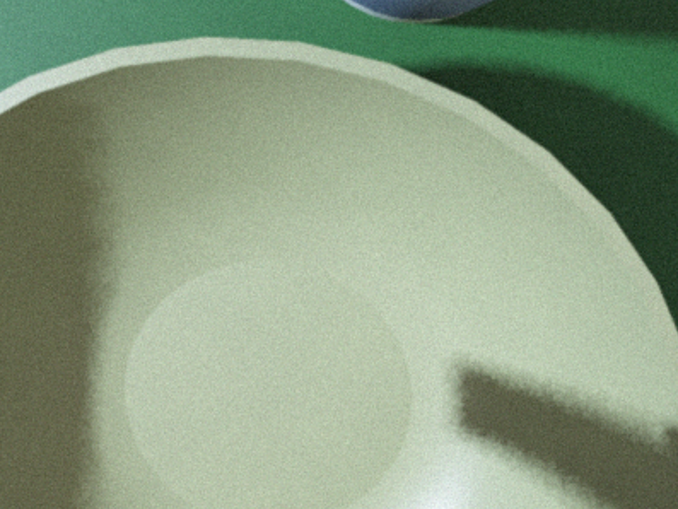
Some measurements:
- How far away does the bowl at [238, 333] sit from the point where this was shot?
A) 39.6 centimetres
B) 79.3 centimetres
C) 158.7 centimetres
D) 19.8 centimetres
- D
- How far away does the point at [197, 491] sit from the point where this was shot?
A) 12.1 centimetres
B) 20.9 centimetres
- B
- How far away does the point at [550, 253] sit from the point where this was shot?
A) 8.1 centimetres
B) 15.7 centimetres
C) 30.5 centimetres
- B
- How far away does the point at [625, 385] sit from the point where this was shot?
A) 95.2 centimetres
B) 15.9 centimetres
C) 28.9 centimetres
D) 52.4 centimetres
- B
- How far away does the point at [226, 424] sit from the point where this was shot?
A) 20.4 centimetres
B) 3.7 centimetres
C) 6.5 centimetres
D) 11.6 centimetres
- A
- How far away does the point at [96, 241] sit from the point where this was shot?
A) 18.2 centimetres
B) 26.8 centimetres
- A
